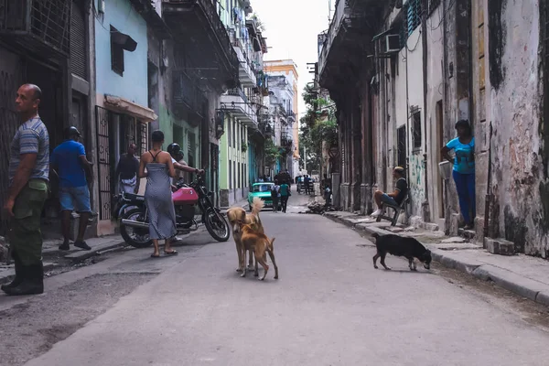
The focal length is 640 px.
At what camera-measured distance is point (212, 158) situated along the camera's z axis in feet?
103

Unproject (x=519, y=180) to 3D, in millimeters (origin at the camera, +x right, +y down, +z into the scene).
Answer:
(3202, -30, 8422)

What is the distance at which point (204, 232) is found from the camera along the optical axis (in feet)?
45.9

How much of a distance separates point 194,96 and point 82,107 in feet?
42.0

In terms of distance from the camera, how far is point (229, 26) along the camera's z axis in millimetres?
38875

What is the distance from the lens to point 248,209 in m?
34.3

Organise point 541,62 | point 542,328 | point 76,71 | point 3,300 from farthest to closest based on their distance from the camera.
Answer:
point 76,71
point 541,62
point 3,300
point 542,328

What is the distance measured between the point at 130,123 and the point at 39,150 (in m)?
10.3

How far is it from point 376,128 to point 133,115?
8.61m

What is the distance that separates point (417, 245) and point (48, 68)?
707cm

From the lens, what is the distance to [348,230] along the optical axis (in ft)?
51.4

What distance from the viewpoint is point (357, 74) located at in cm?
2553

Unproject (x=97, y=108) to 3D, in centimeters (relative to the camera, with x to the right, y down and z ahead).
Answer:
(-363, -153, 1320)

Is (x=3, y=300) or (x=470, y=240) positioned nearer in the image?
(x=3, y=300)

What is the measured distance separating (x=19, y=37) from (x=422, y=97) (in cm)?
861

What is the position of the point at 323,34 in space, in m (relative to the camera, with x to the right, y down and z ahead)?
(2.49, -7.56, 32.72)

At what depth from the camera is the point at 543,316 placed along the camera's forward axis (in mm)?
5219

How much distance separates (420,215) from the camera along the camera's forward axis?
14.5 metres

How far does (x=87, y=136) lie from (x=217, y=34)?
12.0 meters

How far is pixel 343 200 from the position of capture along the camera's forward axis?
93.6ft

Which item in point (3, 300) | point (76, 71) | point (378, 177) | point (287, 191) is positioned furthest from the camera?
point (287, 191)

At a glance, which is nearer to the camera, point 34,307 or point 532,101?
point 34,307
